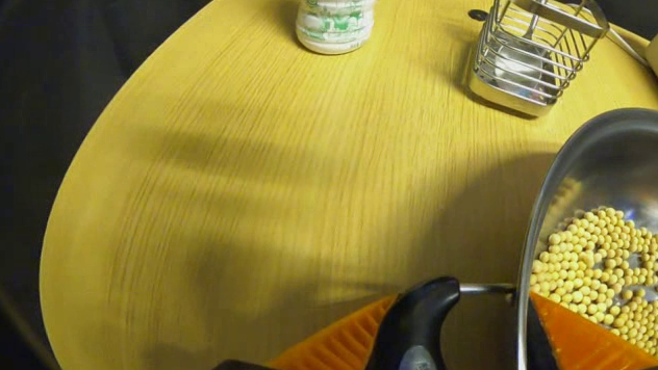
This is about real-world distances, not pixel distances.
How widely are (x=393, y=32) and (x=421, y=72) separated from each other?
0.066m

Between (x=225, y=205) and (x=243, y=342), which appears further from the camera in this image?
(x=225, y=205)

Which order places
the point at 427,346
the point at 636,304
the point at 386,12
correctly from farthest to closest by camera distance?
1. the point at 386,12
2. the point at 636,304
3. the point at 427,346

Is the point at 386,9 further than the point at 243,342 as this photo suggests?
Yes

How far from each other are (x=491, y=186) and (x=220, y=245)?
163mm

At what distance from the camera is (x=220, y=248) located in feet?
0.551

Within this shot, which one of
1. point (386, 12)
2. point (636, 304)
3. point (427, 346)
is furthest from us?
point (386, 12)

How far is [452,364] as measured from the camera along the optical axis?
133mm

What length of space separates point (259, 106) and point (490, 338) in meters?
0.208

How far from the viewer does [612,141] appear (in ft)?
0.457

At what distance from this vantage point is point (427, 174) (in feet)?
0.626

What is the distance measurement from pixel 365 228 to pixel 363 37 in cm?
17.3

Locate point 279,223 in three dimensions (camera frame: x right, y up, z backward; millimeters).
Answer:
(-27, -23, -176)

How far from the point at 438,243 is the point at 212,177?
0.442 ft

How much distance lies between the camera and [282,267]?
0.536ft

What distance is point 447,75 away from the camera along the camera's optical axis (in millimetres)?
240

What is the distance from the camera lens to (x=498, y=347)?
134mm

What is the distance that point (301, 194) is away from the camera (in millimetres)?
185

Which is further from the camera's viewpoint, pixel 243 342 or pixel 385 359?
pixel 243 342

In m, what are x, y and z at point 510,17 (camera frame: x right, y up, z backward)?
(0.113, 0.131, -0.173)

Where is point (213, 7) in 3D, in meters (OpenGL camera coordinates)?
(-0.143, 0.196, -0.293)

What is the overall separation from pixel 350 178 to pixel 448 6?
0.901 feet

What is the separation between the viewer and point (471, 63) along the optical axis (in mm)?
236
